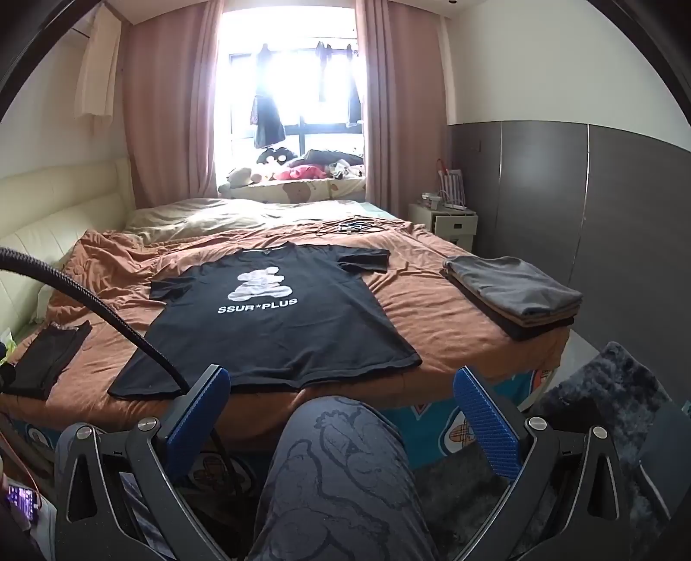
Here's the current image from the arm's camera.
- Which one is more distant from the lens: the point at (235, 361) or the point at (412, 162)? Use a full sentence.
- Comparing how far the point at (235, 361) and the point at (412, 162) are from the camera, the farther is the point at (412, 162).
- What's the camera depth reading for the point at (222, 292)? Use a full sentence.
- The photo places the point at (222, 292) at a depth of 68.2 cm.
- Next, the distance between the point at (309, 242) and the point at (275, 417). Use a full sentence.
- The real-world distance between the point at (309, 242) and the point at (275, 417) is approximately 78.4 cm.
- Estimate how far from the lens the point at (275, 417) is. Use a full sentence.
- From the lens, the point at (275, 417) is about 36.0 cm away.
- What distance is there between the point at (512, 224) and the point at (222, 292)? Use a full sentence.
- A straight line from the point at (512, 224) to the point at (222, 292) would be 174.8 cm long.
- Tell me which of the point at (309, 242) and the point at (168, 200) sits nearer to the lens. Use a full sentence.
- In this photo, of the point at (309, 242) and the point at (168, 200), the one closer to the camera is the point at (309, 242).
